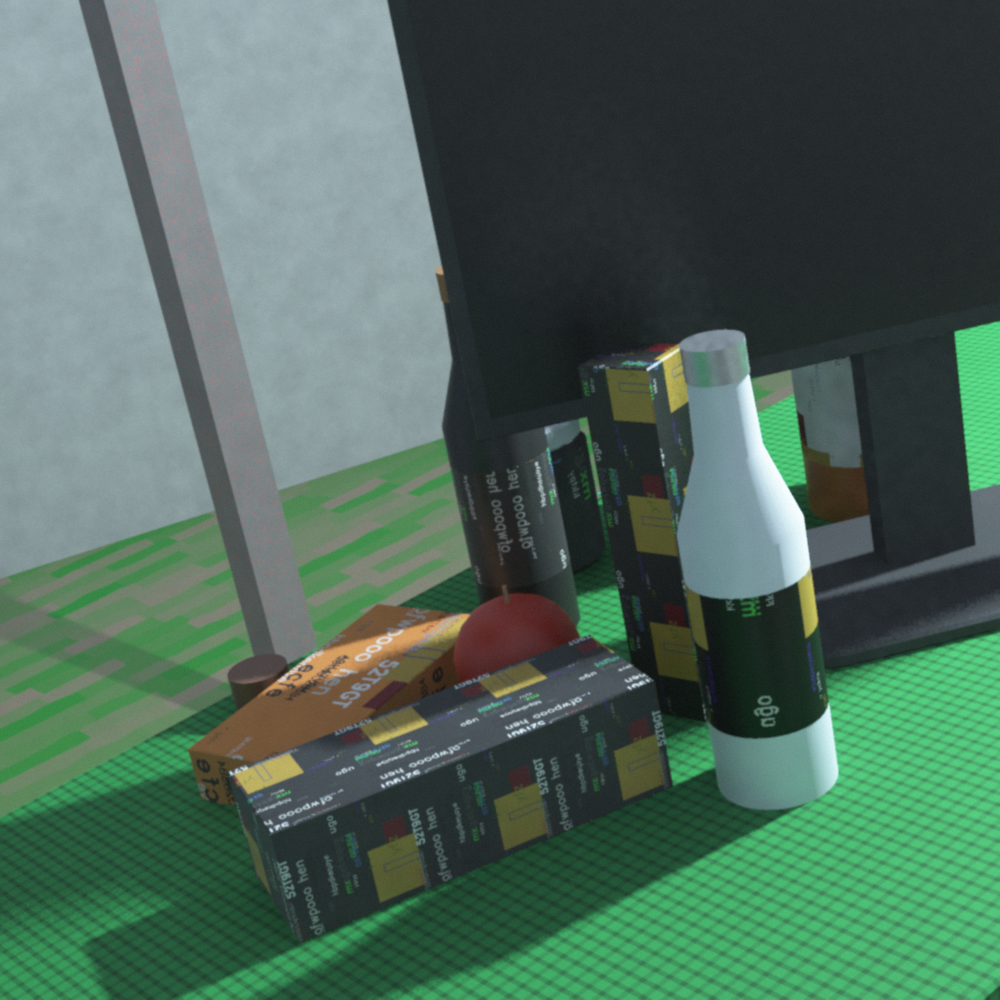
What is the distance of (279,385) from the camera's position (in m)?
3.83

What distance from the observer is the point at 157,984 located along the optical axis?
83.6cm

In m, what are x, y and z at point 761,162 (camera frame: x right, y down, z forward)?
(0.141, -0.181, 0.968)

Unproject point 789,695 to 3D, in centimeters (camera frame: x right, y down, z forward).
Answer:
(13.7, 9.3, 85.2)

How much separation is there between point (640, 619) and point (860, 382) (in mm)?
205

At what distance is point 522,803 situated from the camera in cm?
87.5

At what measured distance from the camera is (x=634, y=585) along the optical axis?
954 millimetres

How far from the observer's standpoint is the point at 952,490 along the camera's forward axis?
1.06 metres

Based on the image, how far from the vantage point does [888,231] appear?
3.255 feet

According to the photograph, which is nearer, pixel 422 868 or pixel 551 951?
pixel 551 951

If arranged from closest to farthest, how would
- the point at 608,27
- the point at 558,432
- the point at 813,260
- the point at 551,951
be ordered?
the point at 551,951
the point at 608,27
the point at 813,260
the point at 558,432

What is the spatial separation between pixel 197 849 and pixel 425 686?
0.517 feet

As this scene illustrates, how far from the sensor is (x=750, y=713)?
856 millimetres

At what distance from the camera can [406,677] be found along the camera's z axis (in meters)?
1.01

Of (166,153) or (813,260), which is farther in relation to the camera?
(166,153)

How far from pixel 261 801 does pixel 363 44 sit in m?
3.05

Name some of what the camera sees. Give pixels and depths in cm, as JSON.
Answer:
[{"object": "box", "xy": [647, 507], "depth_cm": 92.7}]

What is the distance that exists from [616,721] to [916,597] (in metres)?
0.24
